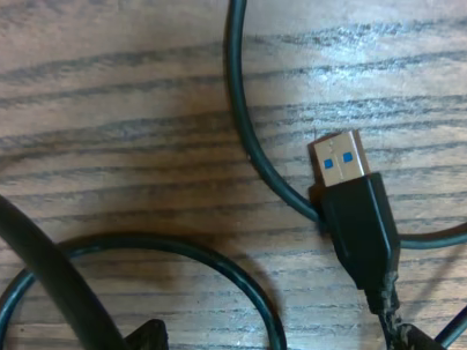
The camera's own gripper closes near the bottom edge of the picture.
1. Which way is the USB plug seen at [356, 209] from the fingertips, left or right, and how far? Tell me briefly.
2.0 centimetres to the right.
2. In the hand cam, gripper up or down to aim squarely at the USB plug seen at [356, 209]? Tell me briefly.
Up, in the camera frame.
